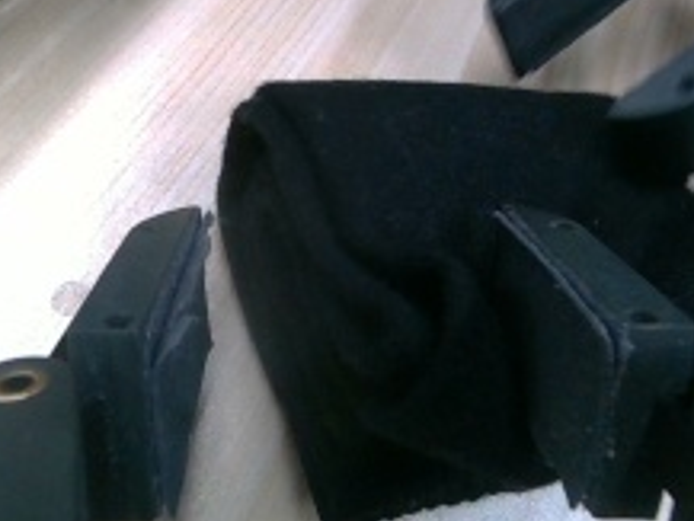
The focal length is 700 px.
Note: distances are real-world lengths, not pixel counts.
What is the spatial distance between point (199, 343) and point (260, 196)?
0.03 meters

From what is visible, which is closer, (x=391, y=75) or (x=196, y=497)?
(x=196, y=497)

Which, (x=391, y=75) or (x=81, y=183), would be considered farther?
(x=391, y=75)

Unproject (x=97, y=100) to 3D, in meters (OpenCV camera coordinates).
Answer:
(-0.050, -0.032, 0.132)

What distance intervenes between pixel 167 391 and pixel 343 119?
0.149ft

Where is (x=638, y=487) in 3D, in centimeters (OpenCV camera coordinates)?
(3.0, 2.4, 7.7)

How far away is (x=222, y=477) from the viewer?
0.11 metres

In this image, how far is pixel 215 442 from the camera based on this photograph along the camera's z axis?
0.370 feet

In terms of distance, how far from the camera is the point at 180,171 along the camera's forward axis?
13.2 cm

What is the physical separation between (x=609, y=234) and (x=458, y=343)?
0.03m

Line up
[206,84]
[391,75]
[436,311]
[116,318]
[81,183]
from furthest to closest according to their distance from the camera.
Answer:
1. [391,75]
2. [206,84]
3. [81,183]
4. [436,311]
5. [116,318]

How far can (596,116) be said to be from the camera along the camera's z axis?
0.11m

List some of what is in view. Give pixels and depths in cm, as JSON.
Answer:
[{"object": "sock", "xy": [359, 231], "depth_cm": 9.8}]

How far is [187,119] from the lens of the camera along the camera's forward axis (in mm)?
138

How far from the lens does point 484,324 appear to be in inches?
3.58

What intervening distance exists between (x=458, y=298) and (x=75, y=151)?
7.9 cm

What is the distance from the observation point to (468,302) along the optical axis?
9.1cm

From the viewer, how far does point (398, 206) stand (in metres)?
0.09
